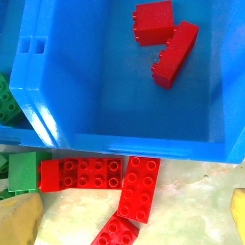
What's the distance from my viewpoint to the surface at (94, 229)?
It's roughly 21.6 centimetres from the lens.
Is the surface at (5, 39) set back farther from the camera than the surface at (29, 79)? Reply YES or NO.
YES
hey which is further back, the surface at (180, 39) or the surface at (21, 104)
the surface at (180, 39)
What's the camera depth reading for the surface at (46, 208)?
The camera is 23.1 centimetres from the surface at (46, 208).
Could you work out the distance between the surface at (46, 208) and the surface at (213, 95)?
Approximately 22.4 centimetres.
